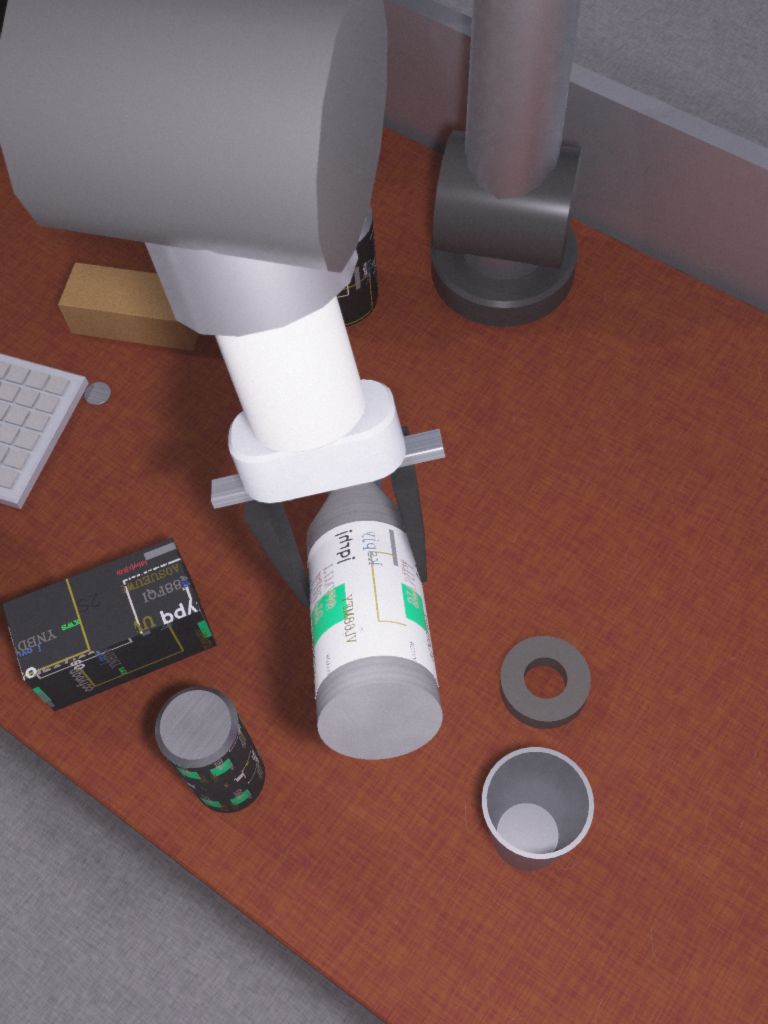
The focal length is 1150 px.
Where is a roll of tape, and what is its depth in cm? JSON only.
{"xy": [552, 658], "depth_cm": 85.6}
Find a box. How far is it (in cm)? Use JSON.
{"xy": [108, 625], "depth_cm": 82.5}
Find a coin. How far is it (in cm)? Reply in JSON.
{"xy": [97, 393], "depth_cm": 100.2}
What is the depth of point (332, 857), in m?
0.82
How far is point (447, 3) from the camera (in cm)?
250.9
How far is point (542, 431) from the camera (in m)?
0.97
